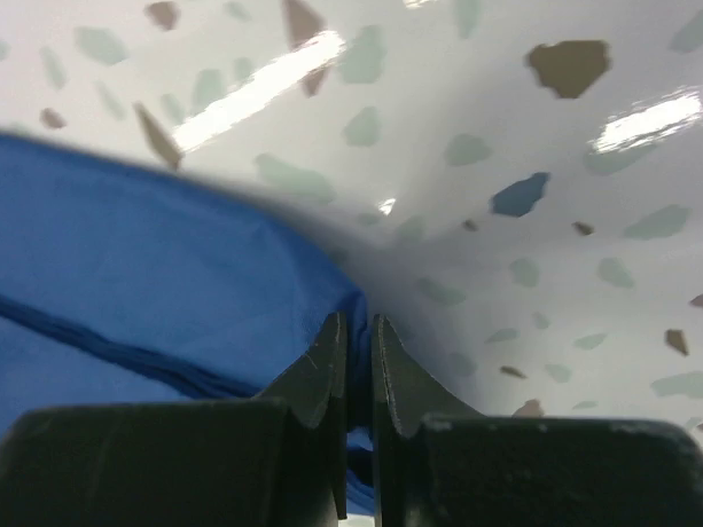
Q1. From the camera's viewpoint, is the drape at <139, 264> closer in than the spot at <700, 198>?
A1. no

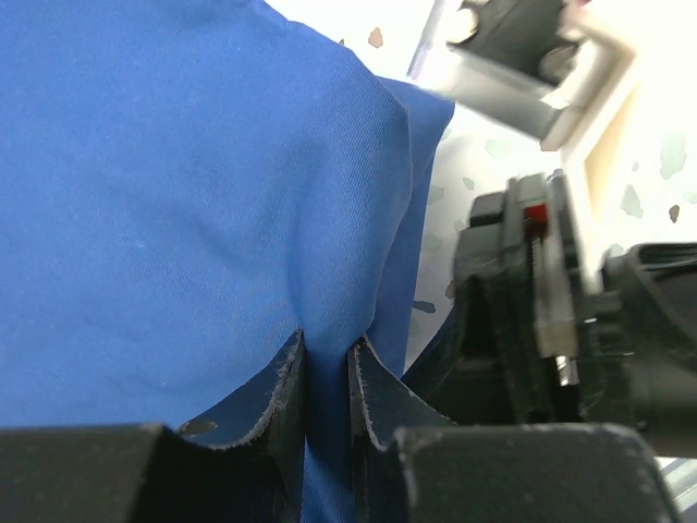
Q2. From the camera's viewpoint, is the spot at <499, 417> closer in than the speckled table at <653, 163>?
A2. yes

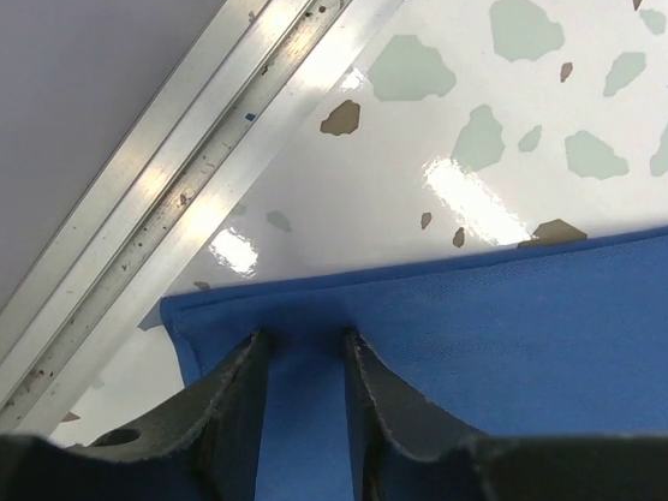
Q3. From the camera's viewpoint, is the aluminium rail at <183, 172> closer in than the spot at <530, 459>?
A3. no

